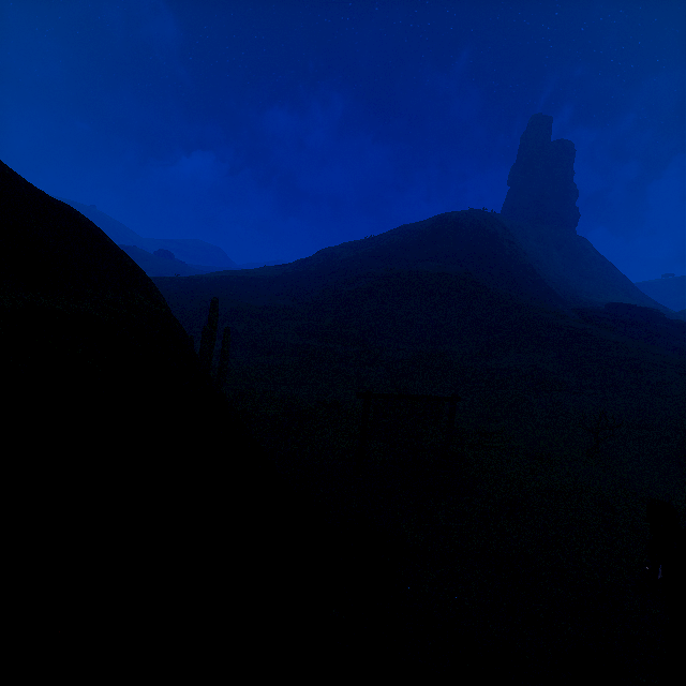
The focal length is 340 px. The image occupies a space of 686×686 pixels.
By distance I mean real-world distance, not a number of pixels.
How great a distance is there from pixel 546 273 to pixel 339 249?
34439mm

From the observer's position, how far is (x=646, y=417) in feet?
59.5

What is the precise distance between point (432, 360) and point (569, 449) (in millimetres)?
12661

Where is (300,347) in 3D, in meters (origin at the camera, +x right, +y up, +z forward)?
(-3.37, -0.38, 27.27)

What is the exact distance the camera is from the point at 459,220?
50.0 metres

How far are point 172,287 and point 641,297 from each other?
8738 centimetres

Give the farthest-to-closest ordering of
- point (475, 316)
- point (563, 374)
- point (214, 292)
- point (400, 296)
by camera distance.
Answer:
point (214, 292), point (400, 296), point (475, 316), point (563, 374)

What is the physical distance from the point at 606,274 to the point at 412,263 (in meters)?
54.7

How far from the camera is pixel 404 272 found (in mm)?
36625

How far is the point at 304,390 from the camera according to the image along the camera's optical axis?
1822 cm

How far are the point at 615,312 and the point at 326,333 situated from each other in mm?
36033

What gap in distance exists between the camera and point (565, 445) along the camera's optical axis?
14.6m

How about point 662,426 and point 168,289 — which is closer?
point 662,426

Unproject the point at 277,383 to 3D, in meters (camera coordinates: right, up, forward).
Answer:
(-3.66, -2.23, 19.06)

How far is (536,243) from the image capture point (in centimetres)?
6362

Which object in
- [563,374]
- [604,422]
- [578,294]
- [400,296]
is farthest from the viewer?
[578,294]

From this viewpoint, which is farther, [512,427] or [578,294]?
[578,294]

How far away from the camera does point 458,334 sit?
3064 cm

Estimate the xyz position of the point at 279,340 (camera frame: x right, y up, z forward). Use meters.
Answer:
(-5.32, 0.22, 28.62)

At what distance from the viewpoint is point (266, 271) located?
174 ft

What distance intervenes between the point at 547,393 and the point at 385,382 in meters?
10.3

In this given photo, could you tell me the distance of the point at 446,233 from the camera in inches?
1901

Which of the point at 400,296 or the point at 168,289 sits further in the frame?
the point at 168,289
